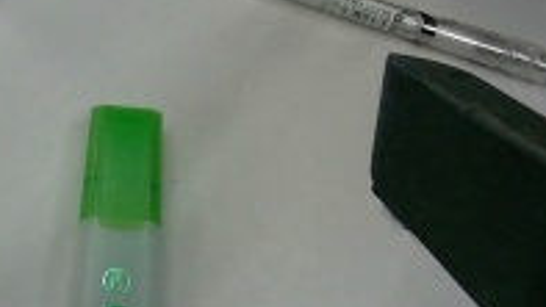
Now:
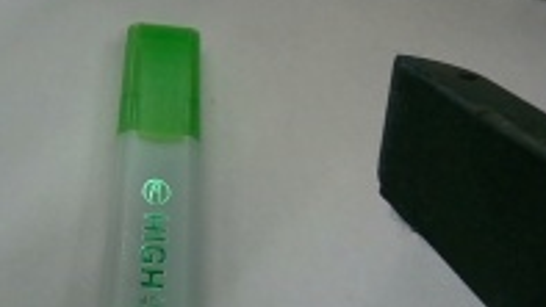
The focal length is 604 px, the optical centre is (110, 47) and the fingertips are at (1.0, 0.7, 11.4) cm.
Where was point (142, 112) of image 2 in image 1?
[104, 197]
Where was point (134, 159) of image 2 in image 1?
[95, 246]
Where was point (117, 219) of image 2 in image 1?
out of view
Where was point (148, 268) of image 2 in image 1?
out of view
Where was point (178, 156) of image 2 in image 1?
[139, 243]
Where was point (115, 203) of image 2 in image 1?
[76, 289]
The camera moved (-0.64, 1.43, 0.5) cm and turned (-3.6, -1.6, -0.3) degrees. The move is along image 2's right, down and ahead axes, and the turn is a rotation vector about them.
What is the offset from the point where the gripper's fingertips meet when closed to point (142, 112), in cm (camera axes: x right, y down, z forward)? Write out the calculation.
In image 1: (104, 197)
Lens distortion: small
With the camera's turn undone = (104, 197) rotated by (3.6, 1.6, 0.3) degrees = (120, 157)
Parallax in y = 157 - 112 = 45 px
Pixels from centre = 157 - 47 = 110 px
Depth = (focal length × move down - pixels from centre × move ahead) / parallax = (604 × 1.43 - 110 × 0.5) / 45 = (863.72 - 55) / 45 = 808.72 / 45 = 18.0 cm
Right of the camera = (x - centre x) × depth / focal length = (142 - 110) × 18.0 / 604 = 1.0 cm
Down from the camera = (y - centre y) × depth / focal length = (112 - 47) × 18.0 / 604 = 1.9 cm
From the fingertips = (right, down, depth) - fingertips = (1.0, 1.9, 18.0) - (1.0, 0.7, 11.4) = (0.0, 1.2, 6.6) cm
Is that point where the fingertips would close? no
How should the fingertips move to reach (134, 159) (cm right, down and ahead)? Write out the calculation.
In image 1: (95, 246)
Lens distortion: small
With the camera's turn undone = (95, 246) rotated by (3.6, 1.6, 0.3) degrees = (111, 205)
Parallax in y = 205 - 159 = 46 px
Pixels from centre = 205 - 47 = 158 px
Depth = (focal length × move down - pixels from centre × move ahead) / parallax = (604 × 1.43 - 158 × 0.5) / 46 = (863.72 - 79) / 46 = 784.72 / 46 = 17.1 cm
Right of the camera = (x - centre x) × depth / focal length = (134 - 110) × 17.1 / 604 = 0.7 cm
Down from the camera = (y - centre y) × depth / focal length = (159 - 47) × 17.1 / 604 = 3.2 cm
From the fingertips = (right, down, depth) - fingertips = (0.7, 3.2, 17.1) - (1.0, 0.7, 11.4) = (-0.3, 2.5, 5.7) cm
Is that point where the fingertips would close? no
